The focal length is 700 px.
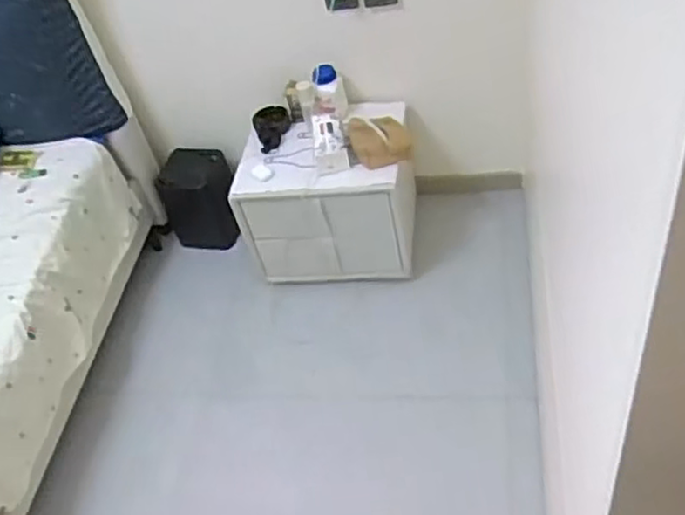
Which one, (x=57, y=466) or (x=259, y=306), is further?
(x=259, y=306)

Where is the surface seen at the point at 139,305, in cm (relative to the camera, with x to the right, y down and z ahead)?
(-59.3, 14.1, 203.1)

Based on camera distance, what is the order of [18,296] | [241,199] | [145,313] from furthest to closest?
[145,313], [241,199], [18,296]

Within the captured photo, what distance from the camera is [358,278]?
2049 mm

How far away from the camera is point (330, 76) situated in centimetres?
184.0

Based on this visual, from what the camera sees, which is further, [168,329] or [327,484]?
[168,329]

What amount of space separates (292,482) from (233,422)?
222 mm

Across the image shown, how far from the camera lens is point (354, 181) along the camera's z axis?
1.776 meters

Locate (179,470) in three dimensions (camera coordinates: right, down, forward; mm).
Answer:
(-409, 532, 1745)

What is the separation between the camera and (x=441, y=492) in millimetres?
1654

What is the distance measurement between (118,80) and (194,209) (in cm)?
44.0

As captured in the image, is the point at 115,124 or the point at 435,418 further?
the point at 115,124

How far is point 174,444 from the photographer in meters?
1.783

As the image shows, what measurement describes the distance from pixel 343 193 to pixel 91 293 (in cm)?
72.4

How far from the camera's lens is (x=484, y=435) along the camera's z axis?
169.7 centimetres

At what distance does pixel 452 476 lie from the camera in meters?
1.667

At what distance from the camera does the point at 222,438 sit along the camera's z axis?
5.896ft

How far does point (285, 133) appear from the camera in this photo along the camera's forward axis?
1948mm

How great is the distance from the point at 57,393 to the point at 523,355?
3.757 ft

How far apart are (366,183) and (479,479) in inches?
30.09

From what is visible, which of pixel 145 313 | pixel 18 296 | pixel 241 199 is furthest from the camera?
pixel 145 313

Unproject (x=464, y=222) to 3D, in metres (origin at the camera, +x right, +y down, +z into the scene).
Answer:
(0.365, -0.105, 2.079)

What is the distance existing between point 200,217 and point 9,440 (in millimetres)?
852
